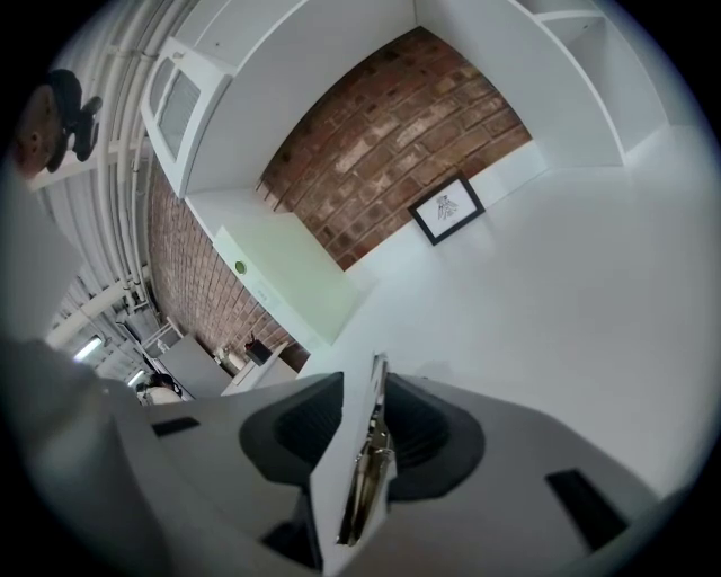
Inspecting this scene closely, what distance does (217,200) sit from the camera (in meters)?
0.33

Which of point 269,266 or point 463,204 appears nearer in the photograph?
point 269,266

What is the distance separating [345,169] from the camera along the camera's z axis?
1.448ft

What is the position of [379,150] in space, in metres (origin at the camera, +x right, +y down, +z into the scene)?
(0.042, -0.394, 0.395)

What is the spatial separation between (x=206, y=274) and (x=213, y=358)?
55.84 inches

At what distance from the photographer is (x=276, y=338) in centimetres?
95.5

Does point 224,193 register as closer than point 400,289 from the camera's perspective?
No

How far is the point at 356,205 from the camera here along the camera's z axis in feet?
1.60

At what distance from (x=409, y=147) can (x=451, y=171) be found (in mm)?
132

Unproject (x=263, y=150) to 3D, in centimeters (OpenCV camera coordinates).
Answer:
(-28.4, -39.5, 35.3)

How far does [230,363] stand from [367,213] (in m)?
2.05

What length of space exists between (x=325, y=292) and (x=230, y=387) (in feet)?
5.30

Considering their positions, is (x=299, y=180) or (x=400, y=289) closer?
(x=400, y=289)

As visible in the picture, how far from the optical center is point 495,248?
0.20 metres

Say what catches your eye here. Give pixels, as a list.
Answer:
- clip [370,451]

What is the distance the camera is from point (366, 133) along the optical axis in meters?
0.38

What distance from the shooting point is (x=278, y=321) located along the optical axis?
12.69 inches

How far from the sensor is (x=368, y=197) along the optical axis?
46.8cm
